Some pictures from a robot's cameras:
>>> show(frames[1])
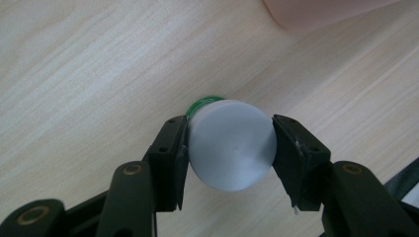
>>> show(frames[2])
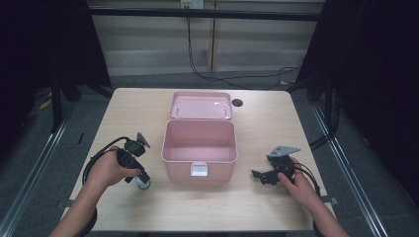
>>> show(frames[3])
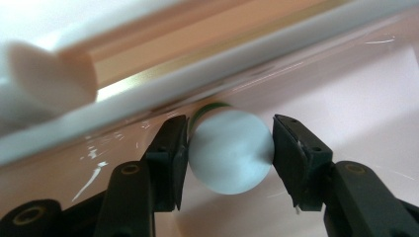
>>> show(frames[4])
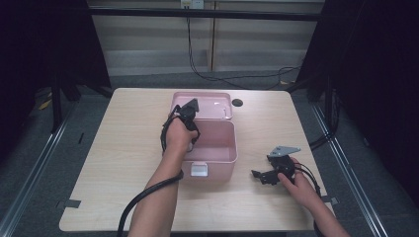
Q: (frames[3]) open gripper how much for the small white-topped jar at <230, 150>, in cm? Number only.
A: 3.7
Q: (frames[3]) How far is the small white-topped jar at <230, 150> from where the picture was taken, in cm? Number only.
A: 9.3
